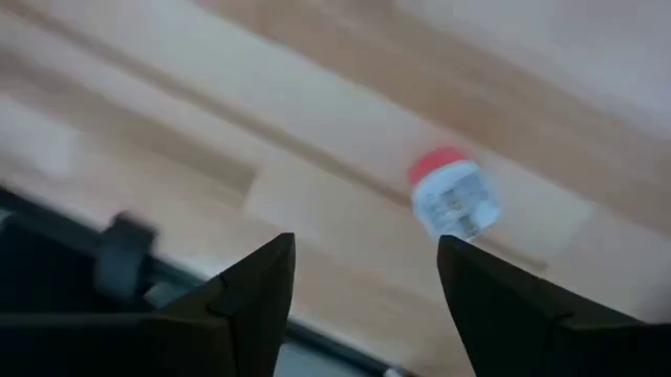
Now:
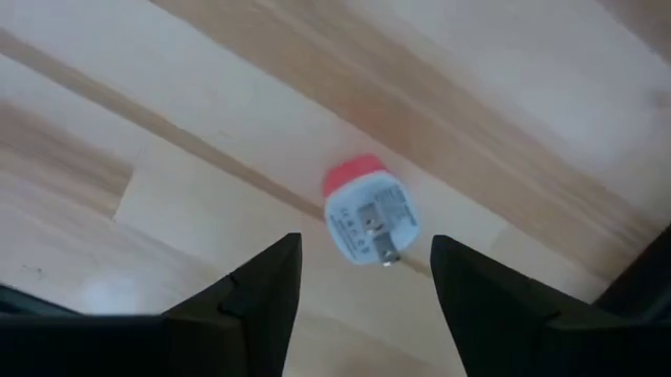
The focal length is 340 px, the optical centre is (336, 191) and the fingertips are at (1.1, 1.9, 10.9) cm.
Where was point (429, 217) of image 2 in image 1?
[509, 200]
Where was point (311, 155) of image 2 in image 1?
[398, 150]
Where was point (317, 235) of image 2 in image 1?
[403, 218]
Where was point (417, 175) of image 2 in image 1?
[497, 162]
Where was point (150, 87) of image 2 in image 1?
[268, 107]
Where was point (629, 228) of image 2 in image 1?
out of view
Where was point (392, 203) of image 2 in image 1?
[472, 189]
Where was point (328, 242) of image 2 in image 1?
[415, 223]
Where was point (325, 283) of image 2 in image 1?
[413, 261]
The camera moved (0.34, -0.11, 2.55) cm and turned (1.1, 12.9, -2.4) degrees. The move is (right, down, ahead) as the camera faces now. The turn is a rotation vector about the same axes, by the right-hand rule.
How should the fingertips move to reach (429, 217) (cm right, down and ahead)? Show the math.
In image 1: (509, 200)
Lens distortion: small
Without the rotation = (509, 200) rotated by (-1.1, -12.9, 2.4) degrees = (421, 211)
Shift in x = 421 - 429 = -8 px, too small to triangulate
Estimated depth ≈ 15.2 cm
Right of the camera = (x - centre x) * depth / focal length = (429 - 336) * 15.2 / 340 = 4.2 cm
Down from the camera = (y - centre y) * depth / focal length = (217 - 191) * 15.2 / 340 = 1.2 cm
From the fingertips = (right, down, depth) - fingertips = (4.2, 1.2, 15.2) - (1.1, 1.9, 10.9) = (3.1, -0.7, 4.3) cm
Between the fingers? no
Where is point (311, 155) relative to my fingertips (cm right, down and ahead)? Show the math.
In image 1: (398, 150)
Lens distortion: small
Without the rotation = (398, 150) rotated by (-1.1, -12.9, 2.4) degrees = (322, 158)
Shift in x = 322 - 311 = 11 px
Pixels from centre = 322 - 336 = -14 px
Depth = (focal length * move right - pixels from centre * move ahead) / shift = (340 * 0.34 - (-14) * 2.55) / 11 = (115.6 - (-35.7)) / 11 = 151.3 / 11 = 13.8 cm
Right of the camera = (x - centre x) * depth / focal length = (311 - 336) * 13.8 / 340 = -1.0 cm
Down from the camera = (y - centre y) * depth / focal length = (155 - 191) * 13.8 / 340 = -1.5 cm
From the fingertips = (right, down, depth) - fingertips = (-1.0, -1.5, 13.8) - (1.1, 1.9, 10.9) = (-2.1, -3.4, 2.9) cm
Between the fingers? no
